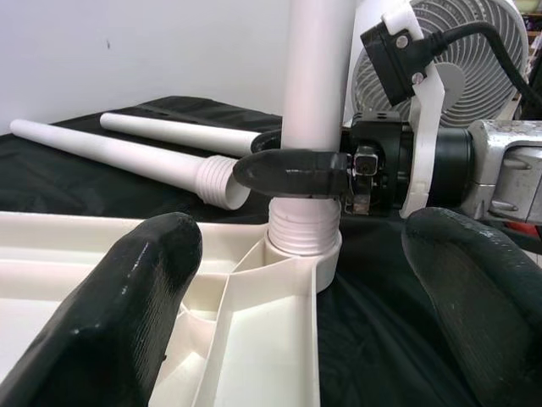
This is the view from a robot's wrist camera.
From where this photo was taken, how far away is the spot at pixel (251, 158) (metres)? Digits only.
0.201
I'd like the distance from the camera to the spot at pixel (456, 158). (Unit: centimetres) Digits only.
18.6
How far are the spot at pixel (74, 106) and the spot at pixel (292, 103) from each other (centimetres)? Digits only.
51.6
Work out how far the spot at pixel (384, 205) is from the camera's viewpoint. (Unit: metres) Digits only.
0.203
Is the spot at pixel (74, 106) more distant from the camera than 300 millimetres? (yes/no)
yes
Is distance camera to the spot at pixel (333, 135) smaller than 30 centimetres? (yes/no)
yes
